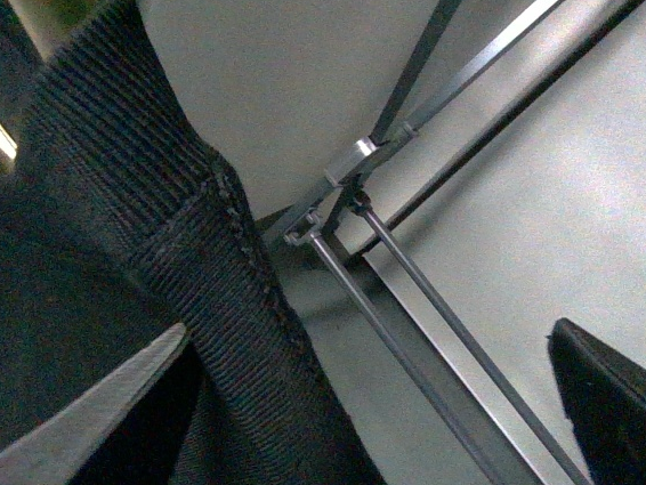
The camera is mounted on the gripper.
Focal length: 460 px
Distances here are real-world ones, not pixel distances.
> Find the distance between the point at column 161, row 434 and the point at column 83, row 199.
~0.040 metres
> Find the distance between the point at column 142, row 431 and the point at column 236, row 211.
~0.037 metres
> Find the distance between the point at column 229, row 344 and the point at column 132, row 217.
~0.026 metres
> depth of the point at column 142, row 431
The point at column 142, row 431 sits about 0.070 metres away.
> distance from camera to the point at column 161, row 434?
It's roughly 0.075 metres from the lens.
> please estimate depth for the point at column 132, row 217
0.071 metres, roughly.
